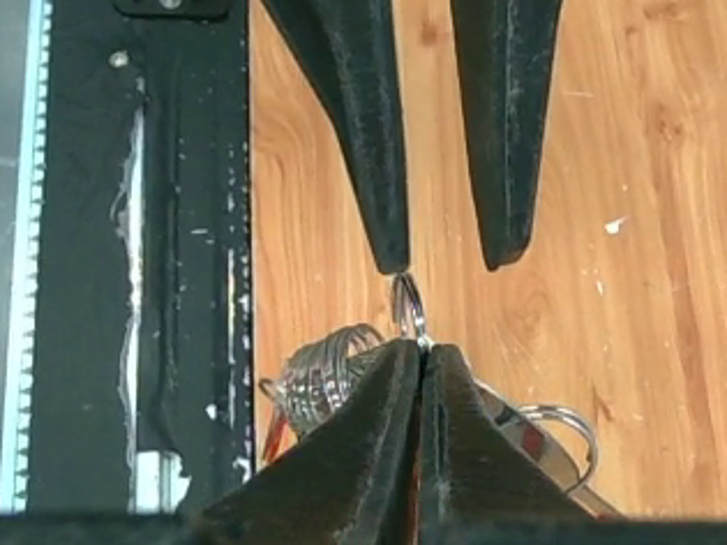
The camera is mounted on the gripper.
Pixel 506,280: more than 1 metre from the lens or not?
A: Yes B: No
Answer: B
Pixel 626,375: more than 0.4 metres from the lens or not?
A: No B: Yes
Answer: B
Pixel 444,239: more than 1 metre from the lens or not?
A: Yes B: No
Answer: B
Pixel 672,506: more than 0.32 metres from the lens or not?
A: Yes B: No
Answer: A
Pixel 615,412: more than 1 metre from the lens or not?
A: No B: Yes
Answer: A
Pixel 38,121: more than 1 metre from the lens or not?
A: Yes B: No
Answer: B
